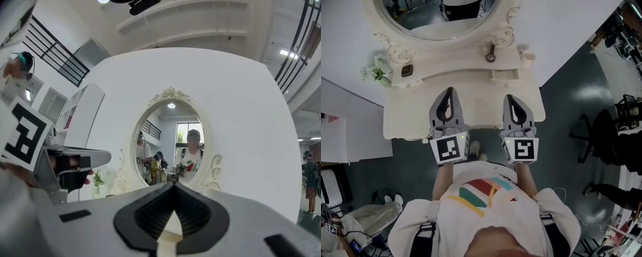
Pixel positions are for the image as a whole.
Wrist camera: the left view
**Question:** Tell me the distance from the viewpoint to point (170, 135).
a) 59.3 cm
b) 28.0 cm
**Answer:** a

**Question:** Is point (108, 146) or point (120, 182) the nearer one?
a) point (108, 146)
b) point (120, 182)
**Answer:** b

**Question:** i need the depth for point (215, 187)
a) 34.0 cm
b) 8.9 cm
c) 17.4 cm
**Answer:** a

